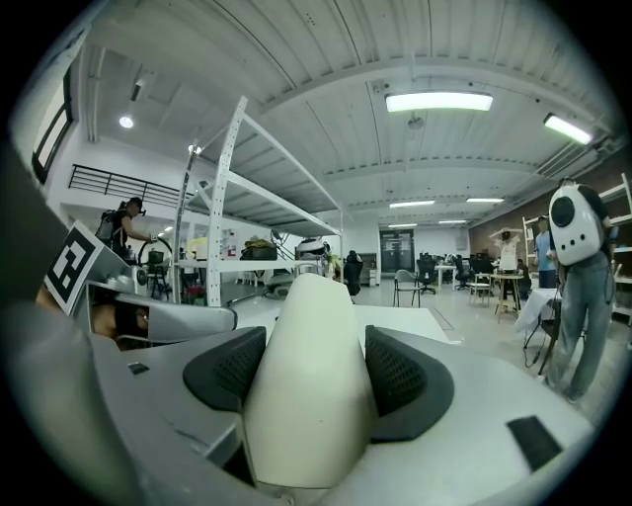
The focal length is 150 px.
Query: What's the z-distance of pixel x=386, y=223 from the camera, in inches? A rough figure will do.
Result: About 194 in from the camera.
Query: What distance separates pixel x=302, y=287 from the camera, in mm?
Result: Looks like 120 mm.
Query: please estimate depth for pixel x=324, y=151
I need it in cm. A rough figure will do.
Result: It's about 232 cm away.
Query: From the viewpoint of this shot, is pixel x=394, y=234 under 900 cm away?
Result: Yes.
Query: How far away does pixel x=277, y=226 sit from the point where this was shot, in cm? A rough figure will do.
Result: About 166 cm from the camera.
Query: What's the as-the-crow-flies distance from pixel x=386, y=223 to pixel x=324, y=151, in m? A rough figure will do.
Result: Looks like 3.59 m.
